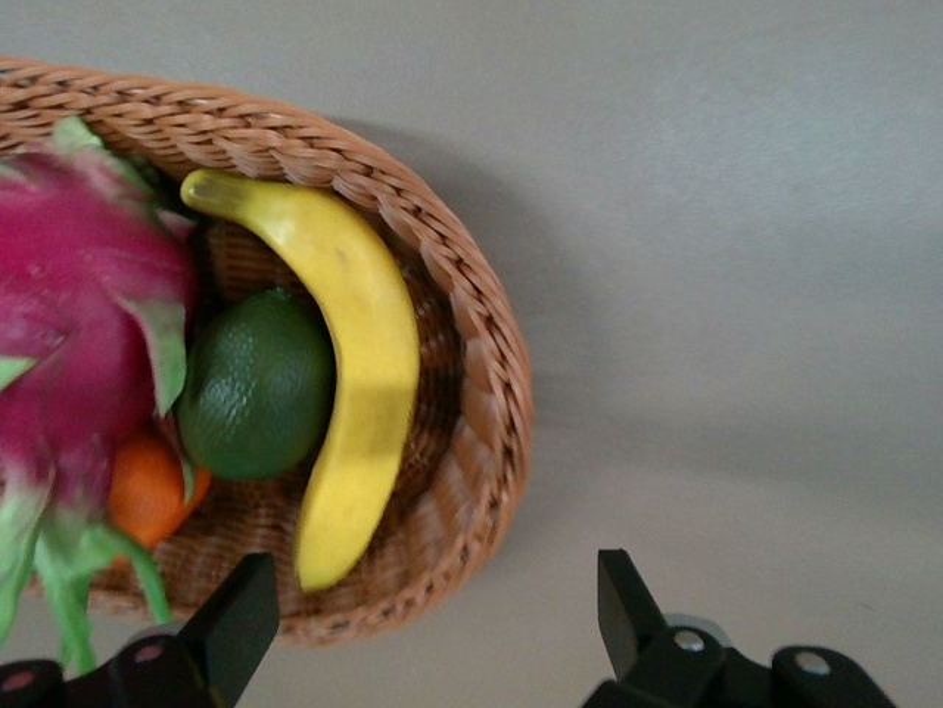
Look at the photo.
1. Suppose you stand behind the camera facing the same way. Which shoulder, left or right, is the banana near (318, 235) farther from?
right
2. If you cut the picture in two and binned the half without the banana near (318, 235), which half, right or left, did you bin?
right
